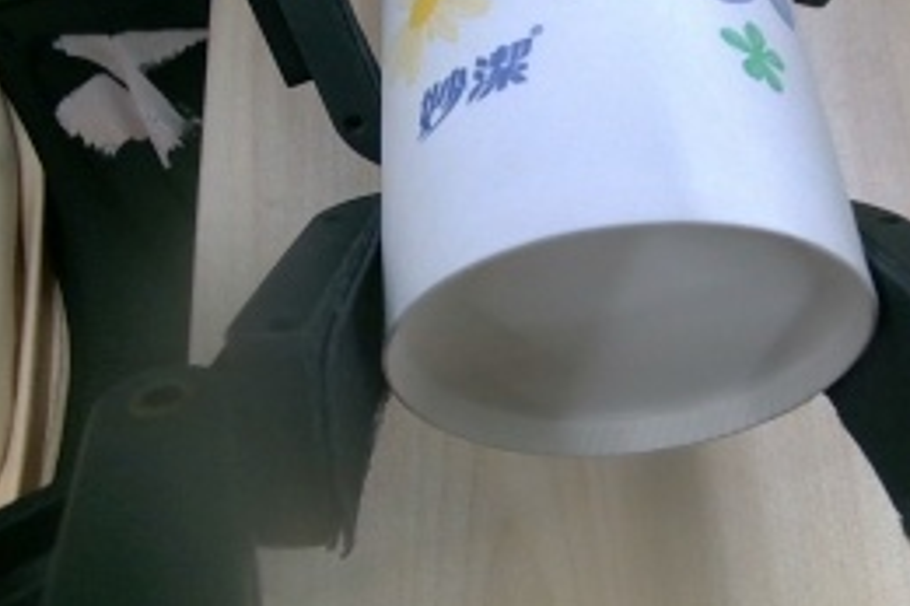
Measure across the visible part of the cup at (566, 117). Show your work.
Real size ~ 4.2 cm
Edges: (385, 123), (819, 109)
Size in the image = sqrt((819 - 385)**2 + (123 - 109)**2) = 434 px
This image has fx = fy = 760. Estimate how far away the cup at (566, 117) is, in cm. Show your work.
Distance from the camera = focal length * real size / size in the image = 760 * 4.2 / 434 = 7.4 cm
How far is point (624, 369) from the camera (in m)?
0.08
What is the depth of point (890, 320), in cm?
7.6
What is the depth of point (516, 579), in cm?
14.9
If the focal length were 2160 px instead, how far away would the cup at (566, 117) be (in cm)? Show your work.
Distance from the camera = focal length * real size / size in the image = 2160 * 4.2 / 434 = 20.9 cm
